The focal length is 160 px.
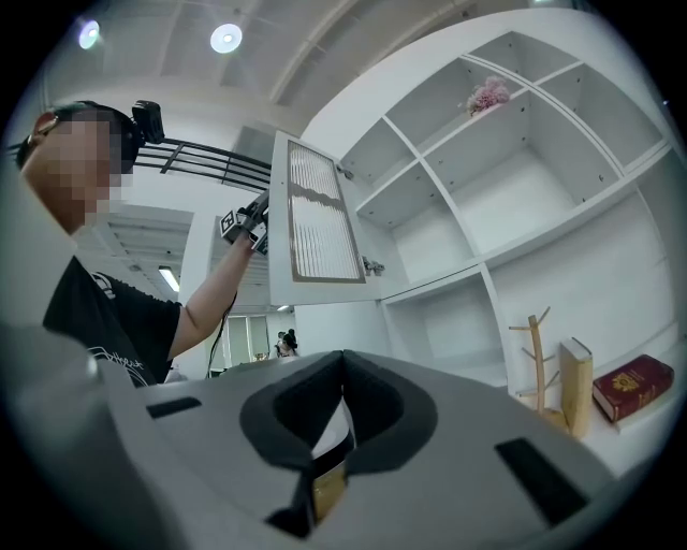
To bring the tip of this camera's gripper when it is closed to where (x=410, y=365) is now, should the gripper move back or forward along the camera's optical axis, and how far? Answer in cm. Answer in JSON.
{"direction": "back", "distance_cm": 2.6}

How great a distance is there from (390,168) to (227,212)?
1538 millimetres

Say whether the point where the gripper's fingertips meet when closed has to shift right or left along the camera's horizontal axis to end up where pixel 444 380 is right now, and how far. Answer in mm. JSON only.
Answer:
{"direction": "right", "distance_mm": 56}

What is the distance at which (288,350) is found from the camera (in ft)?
6.930

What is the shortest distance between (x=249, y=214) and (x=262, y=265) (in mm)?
2801

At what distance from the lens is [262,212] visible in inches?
14.96

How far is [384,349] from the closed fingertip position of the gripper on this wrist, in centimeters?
68.8

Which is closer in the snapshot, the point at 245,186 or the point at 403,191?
the point at 403,191

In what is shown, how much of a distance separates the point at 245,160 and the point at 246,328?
5710 millimetres

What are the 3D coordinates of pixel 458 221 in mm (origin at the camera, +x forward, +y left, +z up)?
(296, -247, 108)

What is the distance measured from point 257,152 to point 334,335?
3996 millimetres

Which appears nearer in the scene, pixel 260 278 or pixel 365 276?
pixel 365 276

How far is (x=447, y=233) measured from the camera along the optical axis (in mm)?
525

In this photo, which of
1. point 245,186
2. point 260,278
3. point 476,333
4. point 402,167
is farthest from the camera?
point 260,278

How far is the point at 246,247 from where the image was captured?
1.212 feet

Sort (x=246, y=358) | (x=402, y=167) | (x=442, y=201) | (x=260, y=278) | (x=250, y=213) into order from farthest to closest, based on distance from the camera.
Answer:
(x=246, y=358), (x=260, y=278), (x=402, y=167), (x=442, y=201), (x=250, y=213)

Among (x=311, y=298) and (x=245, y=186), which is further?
(x=245, y=186)

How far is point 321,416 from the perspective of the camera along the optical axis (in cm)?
8.0

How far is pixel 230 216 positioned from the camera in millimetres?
363

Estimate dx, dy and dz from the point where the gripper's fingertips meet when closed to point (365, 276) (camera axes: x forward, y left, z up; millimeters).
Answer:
(346, -70, 41)

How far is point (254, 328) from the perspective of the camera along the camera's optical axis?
5.759 meters

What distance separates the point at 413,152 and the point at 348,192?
0.277m

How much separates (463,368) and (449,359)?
87mm

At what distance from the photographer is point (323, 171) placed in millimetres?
540

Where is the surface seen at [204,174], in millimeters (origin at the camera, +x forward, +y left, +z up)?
(1470, 1737, 1224)

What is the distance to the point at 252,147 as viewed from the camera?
2.695 m

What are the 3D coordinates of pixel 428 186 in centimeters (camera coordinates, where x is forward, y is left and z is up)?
(47.2, -28.8, 28.9)
